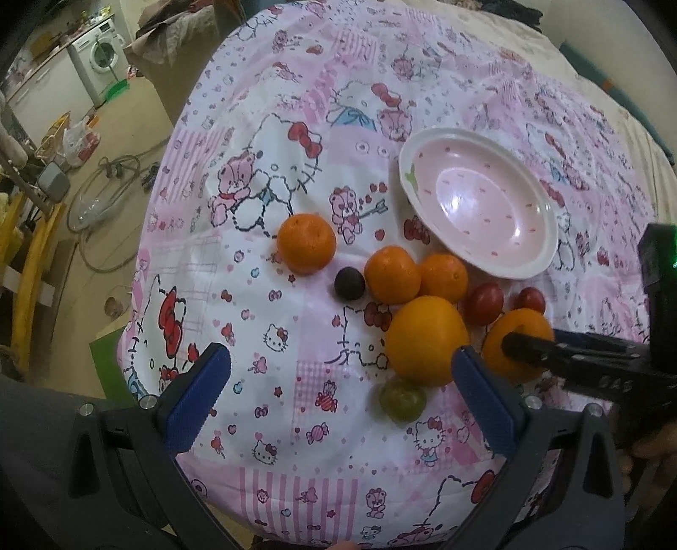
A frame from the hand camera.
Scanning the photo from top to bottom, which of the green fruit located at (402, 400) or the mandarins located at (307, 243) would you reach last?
The green fruit
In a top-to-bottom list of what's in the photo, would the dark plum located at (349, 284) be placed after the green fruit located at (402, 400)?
No
